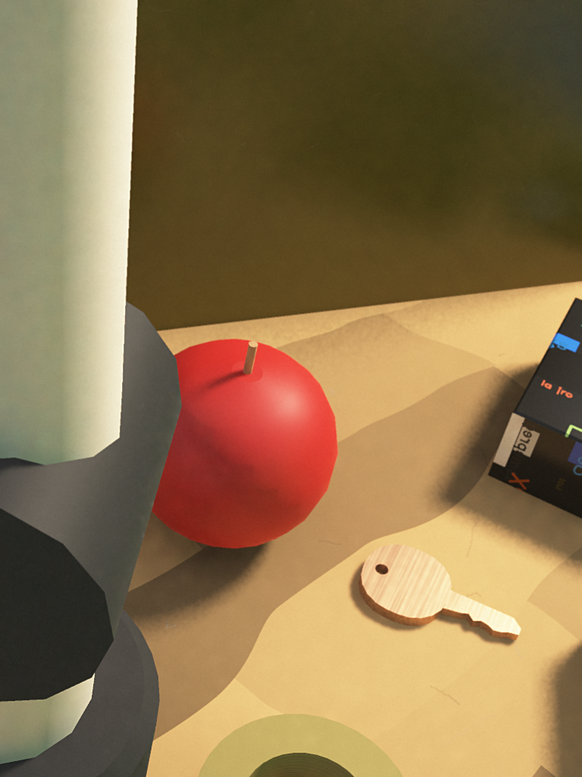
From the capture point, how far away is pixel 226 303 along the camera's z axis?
46.4 cm

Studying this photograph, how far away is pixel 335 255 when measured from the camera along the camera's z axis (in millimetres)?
467

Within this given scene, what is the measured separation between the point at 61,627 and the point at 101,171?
0.086m

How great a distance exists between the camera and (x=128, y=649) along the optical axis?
32.1 centimetres

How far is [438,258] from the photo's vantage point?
48.8cm

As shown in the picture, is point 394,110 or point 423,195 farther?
point 423,195

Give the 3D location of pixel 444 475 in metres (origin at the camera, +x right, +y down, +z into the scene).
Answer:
(0.050, 0.028, 0.434)

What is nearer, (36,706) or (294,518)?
(36,706)

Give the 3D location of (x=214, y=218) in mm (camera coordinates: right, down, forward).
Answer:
(-25, -55, 435)

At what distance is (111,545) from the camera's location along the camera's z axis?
23.8 cm

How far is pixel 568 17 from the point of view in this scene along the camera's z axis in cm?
43.2

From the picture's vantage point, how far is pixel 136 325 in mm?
269

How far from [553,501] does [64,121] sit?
27.7 cm

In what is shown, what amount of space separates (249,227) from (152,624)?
14.1 centimetres

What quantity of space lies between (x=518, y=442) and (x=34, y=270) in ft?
0.814

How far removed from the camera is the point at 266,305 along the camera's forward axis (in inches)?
18.57
